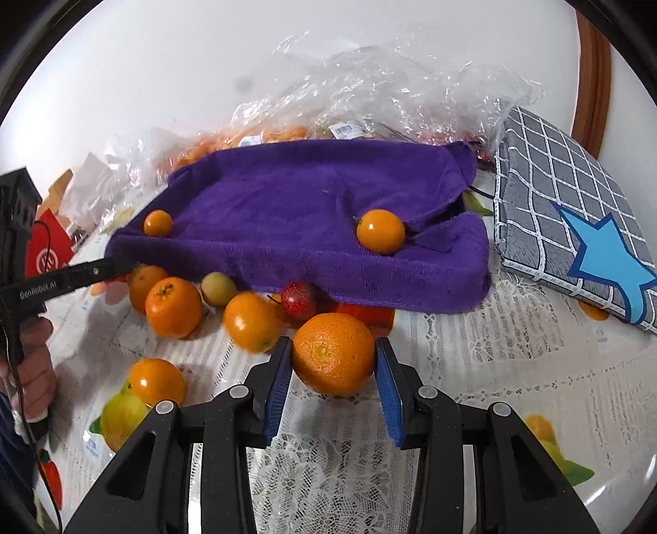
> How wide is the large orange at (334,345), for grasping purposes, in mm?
37 mm
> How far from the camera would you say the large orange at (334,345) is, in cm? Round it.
11 cm
